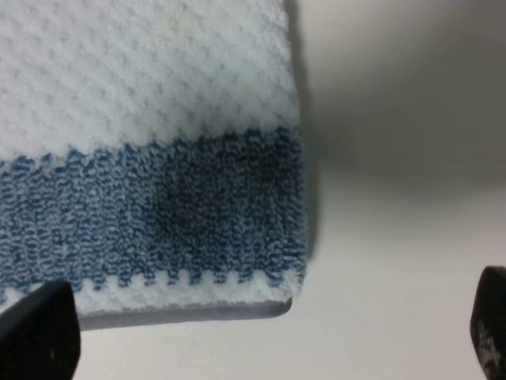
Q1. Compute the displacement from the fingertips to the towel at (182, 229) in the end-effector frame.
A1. 2.8 cm to the left / 0.4 cm up / 3.7 cm forward

